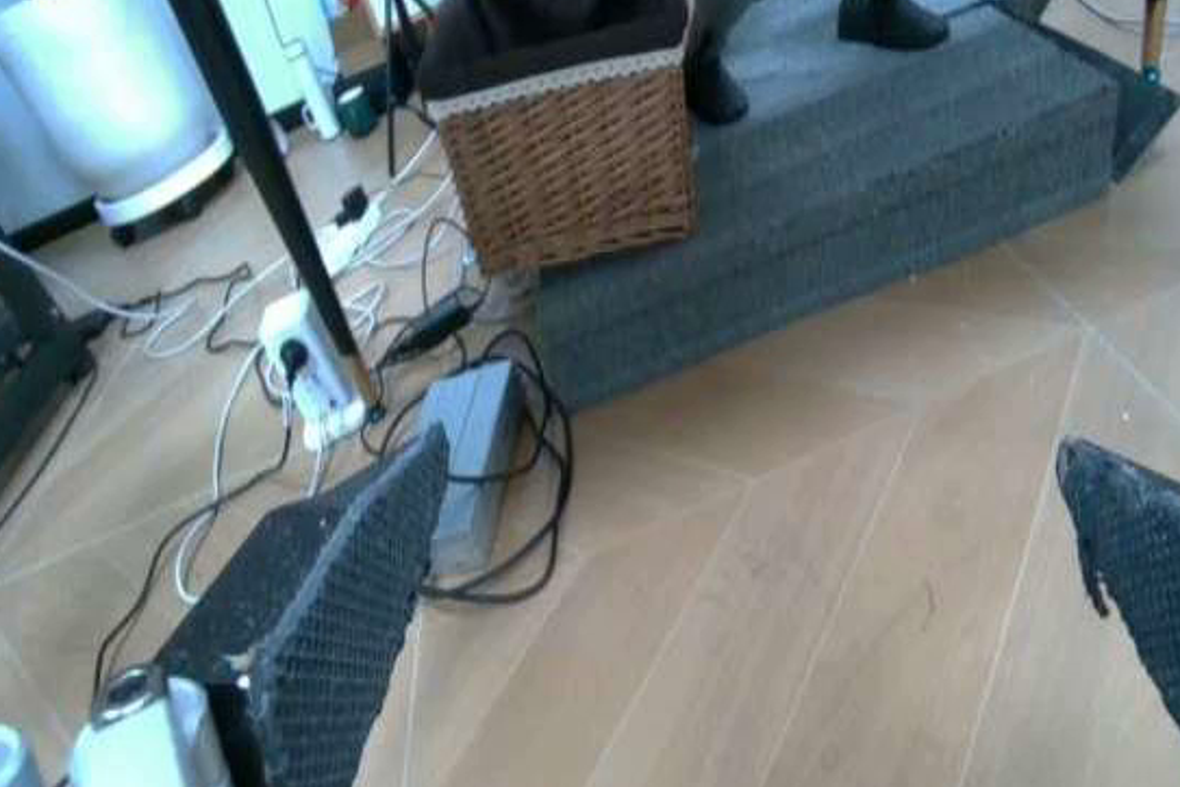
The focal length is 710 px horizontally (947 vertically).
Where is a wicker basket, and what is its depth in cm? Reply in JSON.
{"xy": [574, 157], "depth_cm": 85.4}
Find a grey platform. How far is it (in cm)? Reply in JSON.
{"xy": [872, 168], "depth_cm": 90.0}
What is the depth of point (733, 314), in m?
0.92
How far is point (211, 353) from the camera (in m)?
1.41
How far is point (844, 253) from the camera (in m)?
0.90
